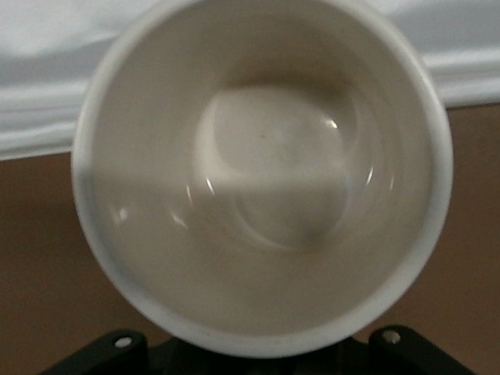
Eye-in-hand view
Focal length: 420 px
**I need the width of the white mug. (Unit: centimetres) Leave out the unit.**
9

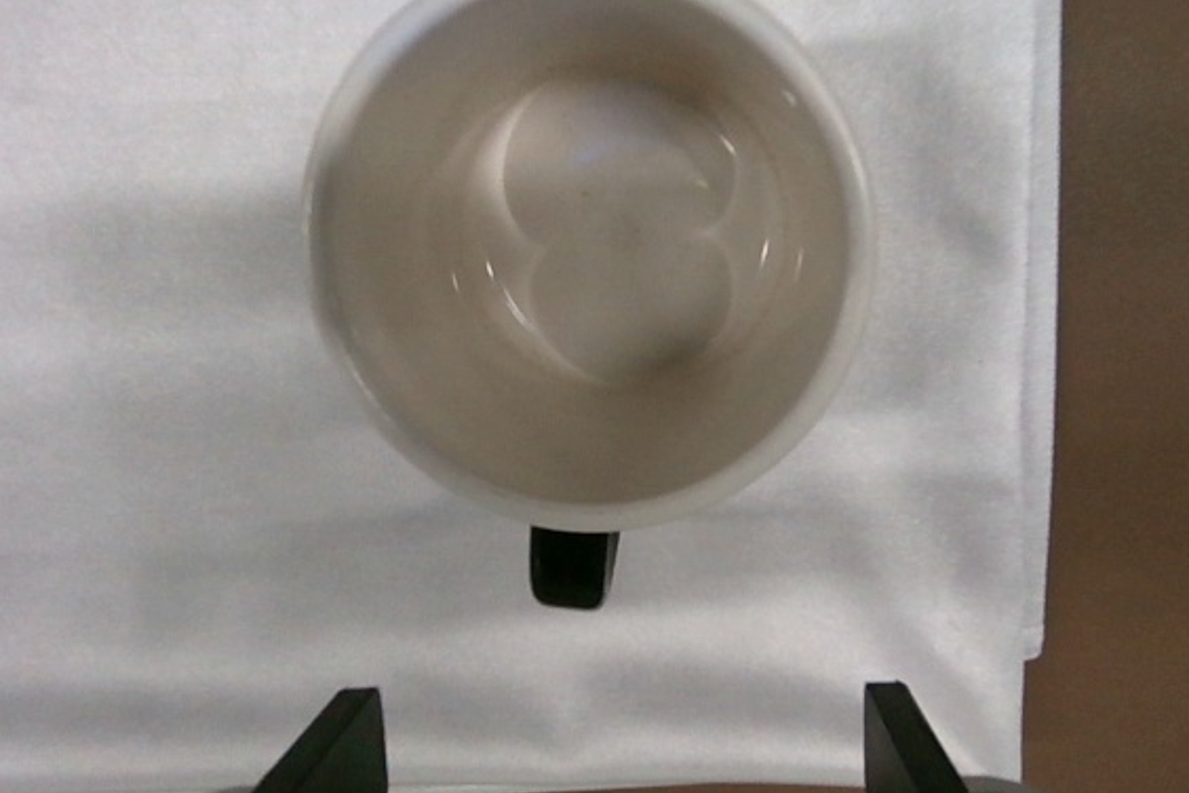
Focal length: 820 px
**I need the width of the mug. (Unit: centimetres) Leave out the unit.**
13

